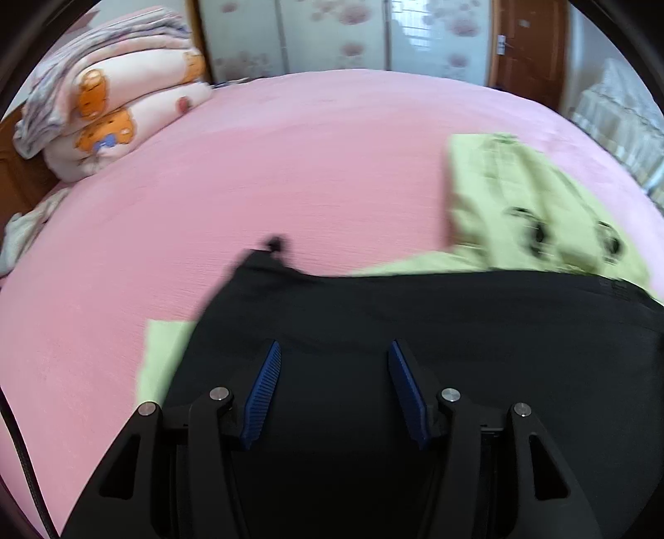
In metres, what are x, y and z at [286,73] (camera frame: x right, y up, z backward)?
(-0.302, 1.403, -1.276)

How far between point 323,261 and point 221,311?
0.069 meters

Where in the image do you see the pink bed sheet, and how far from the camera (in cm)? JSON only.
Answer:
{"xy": [290, 165], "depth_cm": 24.7}

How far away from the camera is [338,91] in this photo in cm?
50.5

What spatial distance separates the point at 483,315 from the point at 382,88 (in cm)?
66.6

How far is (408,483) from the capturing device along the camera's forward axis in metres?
0.073

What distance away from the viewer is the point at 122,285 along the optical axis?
16.4 centimetres

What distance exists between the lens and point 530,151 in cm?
20.4

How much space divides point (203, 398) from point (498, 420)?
3.65 inches

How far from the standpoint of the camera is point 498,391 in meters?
0.090

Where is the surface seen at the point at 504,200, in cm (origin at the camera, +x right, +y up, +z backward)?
(13.0, 6.0, -15.2)

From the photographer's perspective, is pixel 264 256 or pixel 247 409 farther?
pixel 264 256

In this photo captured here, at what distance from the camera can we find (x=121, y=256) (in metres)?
0.187

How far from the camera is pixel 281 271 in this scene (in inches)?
5.78

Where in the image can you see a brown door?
[527,42]

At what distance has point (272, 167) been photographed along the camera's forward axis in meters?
0.248

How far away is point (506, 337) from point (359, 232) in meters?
0.116

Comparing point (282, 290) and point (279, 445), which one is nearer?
point (279, 445)

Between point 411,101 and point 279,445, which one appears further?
point 411,101

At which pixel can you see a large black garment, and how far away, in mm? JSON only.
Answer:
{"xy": [415, 314], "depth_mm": 122}
